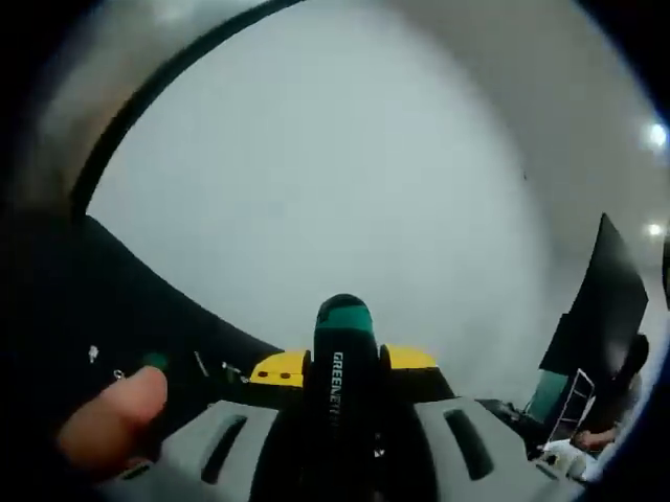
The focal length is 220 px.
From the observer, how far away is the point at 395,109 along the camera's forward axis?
25.33 inches

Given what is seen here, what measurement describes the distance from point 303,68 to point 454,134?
67.4cm

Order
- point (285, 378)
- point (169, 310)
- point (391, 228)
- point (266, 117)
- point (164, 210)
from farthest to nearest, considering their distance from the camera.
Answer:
point (391, 228)
point (266, 117)
point (164, 210)
point (169, 310)
point (285, 378)

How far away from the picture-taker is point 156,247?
422mm

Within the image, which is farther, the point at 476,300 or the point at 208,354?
the point at 476,300

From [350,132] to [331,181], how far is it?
0.561 ft

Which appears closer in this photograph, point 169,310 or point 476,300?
point 169,310

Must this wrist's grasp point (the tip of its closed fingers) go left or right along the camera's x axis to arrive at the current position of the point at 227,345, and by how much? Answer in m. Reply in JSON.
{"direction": "left", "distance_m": 0.224}

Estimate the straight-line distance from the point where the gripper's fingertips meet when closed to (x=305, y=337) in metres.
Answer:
0.529

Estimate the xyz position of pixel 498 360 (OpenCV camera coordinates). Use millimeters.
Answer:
(1212, 830, 1199)

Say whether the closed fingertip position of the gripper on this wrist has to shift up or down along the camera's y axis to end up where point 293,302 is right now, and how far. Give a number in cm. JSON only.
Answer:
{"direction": "down", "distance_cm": 9.1}

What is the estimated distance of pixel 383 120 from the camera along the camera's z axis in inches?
24.82

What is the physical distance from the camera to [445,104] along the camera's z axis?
0.743m

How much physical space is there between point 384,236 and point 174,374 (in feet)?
2.064

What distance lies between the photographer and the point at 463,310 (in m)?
0.887

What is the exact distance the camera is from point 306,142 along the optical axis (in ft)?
1.794

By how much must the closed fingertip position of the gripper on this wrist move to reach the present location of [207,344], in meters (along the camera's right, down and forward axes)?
(-0.232, 0.117, 0.196)

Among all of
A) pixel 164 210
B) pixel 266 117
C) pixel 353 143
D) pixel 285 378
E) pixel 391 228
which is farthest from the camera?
pixel 391 228

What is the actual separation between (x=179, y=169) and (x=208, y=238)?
0.657 ft

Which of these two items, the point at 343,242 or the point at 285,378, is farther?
the point at 343,242

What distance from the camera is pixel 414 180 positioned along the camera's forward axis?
2.296 feet

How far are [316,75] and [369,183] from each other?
1.288ft

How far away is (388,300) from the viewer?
705 millimetres

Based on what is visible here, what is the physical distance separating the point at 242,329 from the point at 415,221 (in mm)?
633

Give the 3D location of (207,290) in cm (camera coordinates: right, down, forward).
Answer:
(-33.6, 10.1, 49.0)

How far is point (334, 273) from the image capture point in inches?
24.44

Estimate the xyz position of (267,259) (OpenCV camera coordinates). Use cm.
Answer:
(-18.2, 2.3, 54.5)
